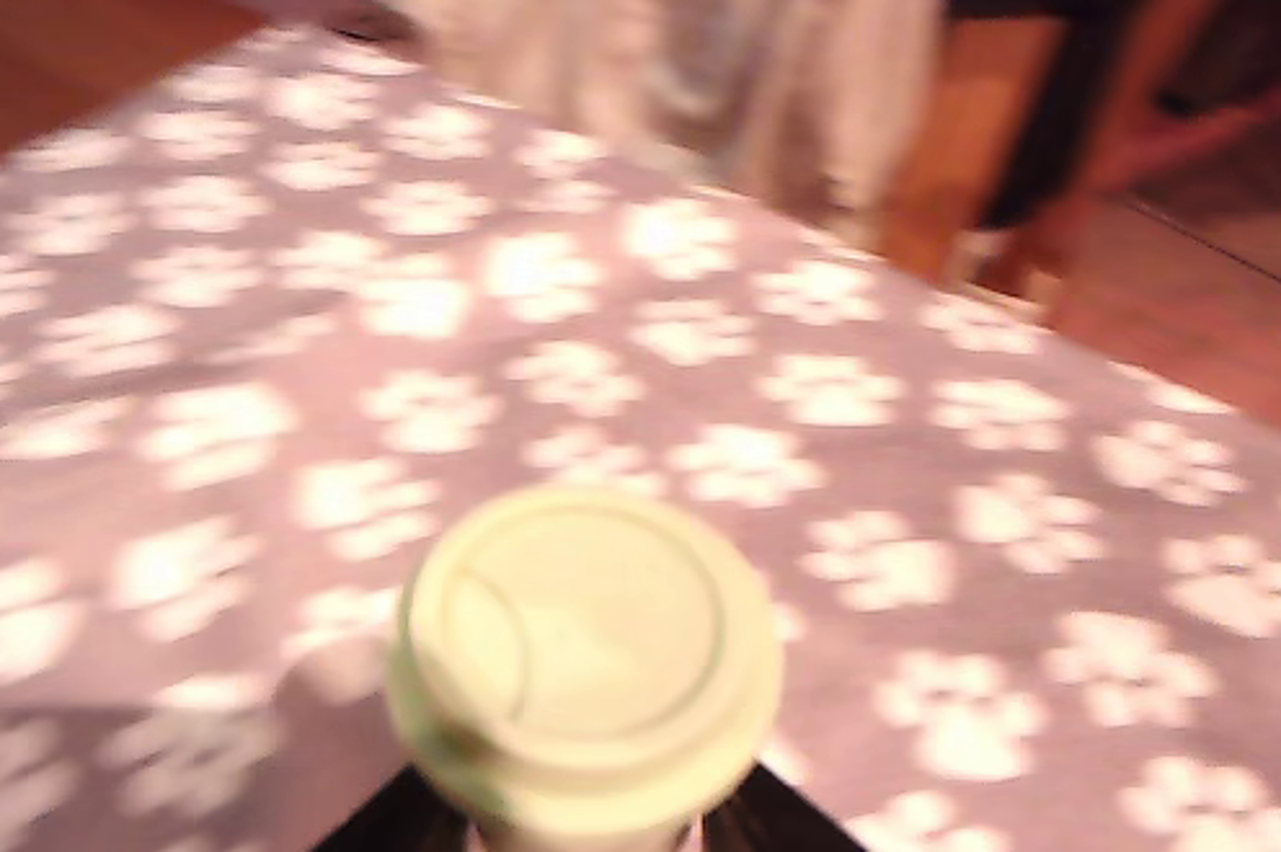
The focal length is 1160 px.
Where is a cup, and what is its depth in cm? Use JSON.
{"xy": [587, 757], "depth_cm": 9.1}
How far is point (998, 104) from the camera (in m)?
0.46
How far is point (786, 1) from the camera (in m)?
0.47
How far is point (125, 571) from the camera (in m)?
0.27
